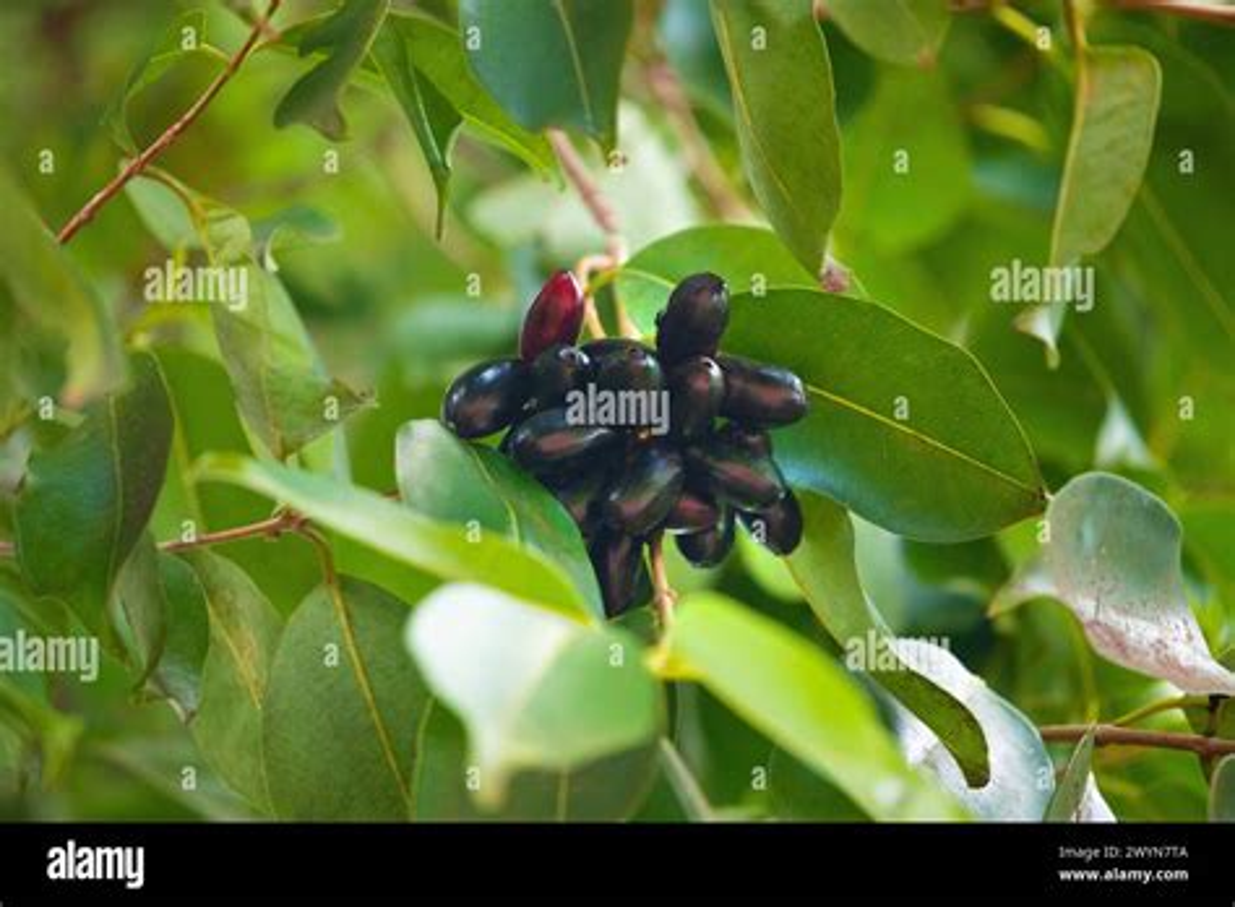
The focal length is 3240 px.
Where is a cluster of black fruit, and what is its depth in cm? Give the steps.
Position in the image: (639, 457)
Opposite edges: (483, 363), (801, 514)
Span in the image = sqrt((801 - 483)^2 + (514 - 363)^2) = 352 px
Real span ≈ 6.8 cm
Depth = focal length * real span / span in the image = 3240 * 6.8 / 352 = 62.6 cm
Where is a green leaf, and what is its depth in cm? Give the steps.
Position in the image: (402, 532)
Opposite edges: (204, 460), (590, 611)
Span in the image = sqrt((590 - 204)^2 + (611 - 460)^2) = 414 px
Real span ≈ 6.6 cm
Depth = focal length * real span / span in the image = 3240 * 6.6 / 414 = 51.7 cm
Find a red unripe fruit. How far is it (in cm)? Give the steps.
Position in the image: (553, 316)
Opposite edges: (525, 360), (574, 277)
Span in the image = sqrt((574 - 525)^2 + (360 - 277)^2) = 96 px
Real span ≈ 1.9 cm
Depth = focal length * real span / span in the image = 3240 * 1.9 / 96 = 64.1 cm
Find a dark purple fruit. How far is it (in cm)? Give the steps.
Position in the image: (558, 441)
Opposite edges: (511, 444), (621, 439)
Span in the image = sqrt((621 - 511)^2 + (444 - 439)^2) = 110 px
Real span ≈ 2.1 cm
Depth = focal length * real span / span in the image = 3240 * 2.1 / 110 = 61.9 cm
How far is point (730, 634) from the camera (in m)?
0.49
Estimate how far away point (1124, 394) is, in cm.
89.8
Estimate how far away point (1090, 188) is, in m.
0.72
